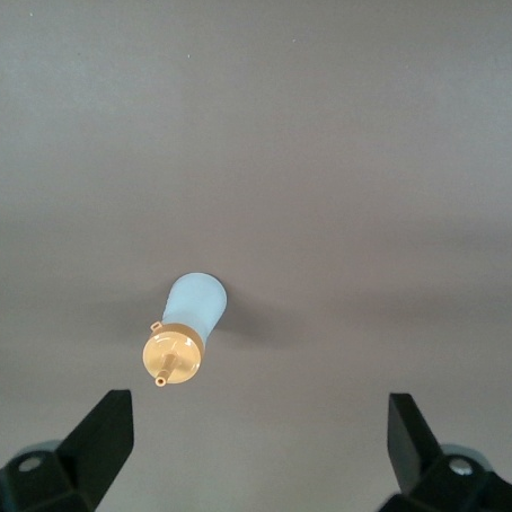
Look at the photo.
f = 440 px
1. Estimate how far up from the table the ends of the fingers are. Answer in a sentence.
The tips are 37.7 centimeters up.
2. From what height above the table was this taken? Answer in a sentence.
It's 52.2 centimeters up.
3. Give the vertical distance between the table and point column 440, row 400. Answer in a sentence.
Its height is 0.0 centimeters.
